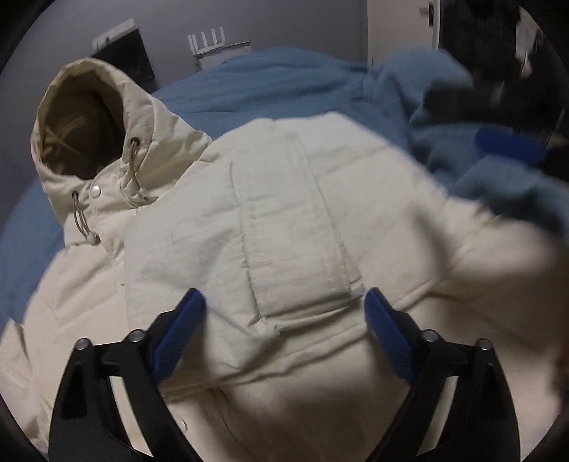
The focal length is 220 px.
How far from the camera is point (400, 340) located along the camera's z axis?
0.219 feet

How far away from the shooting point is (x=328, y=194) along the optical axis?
159 mm

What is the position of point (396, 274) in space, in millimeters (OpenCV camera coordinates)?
(69, 26, 123)

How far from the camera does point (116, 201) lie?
175mm

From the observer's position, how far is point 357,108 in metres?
0.268

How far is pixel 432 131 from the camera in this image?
0.690 feet

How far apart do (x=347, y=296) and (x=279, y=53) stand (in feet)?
2.277

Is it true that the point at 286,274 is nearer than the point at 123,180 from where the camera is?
Yes

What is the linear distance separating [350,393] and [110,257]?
0.234m

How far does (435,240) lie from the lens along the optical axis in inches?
4.97

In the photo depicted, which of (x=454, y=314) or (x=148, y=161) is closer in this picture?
(x=454, y=314)

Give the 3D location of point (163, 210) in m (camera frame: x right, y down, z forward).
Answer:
(-0.100, -0.019, 0.160)

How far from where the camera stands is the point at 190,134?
0.217 metres

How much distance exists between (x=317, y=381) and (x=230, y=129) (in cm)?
30.6

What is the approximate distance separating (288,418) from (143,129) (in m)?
0.275

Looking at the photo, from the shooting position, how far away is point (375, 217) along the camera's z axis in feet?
0.474

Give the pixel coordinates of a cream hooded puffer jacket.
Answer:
(170, 227)

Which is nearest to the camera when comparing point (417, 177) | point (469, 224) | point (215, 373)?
point (215, 373)
